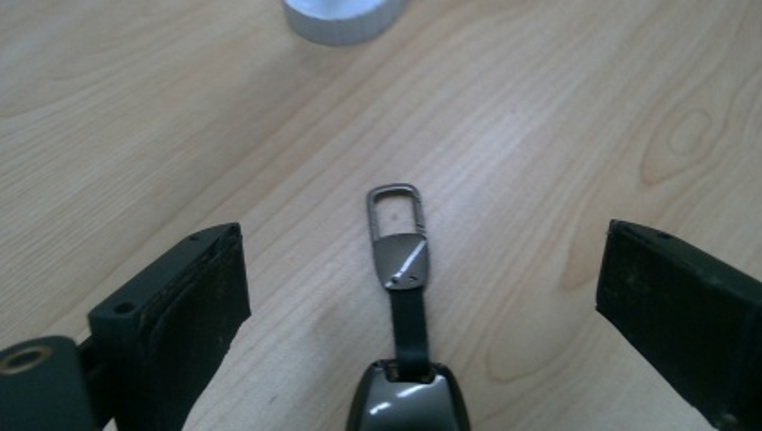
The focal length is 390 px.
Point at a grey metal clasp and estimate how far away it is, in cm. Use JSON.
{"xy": [401, 248], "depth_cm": 14.3}
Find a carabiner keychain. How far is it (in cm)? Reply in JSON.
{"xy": [408, 399], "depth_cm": 11.8}
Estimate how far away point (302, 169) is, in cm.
16.5
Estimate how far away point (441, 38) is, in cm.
18.3
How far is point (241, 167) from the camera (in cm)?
16.7
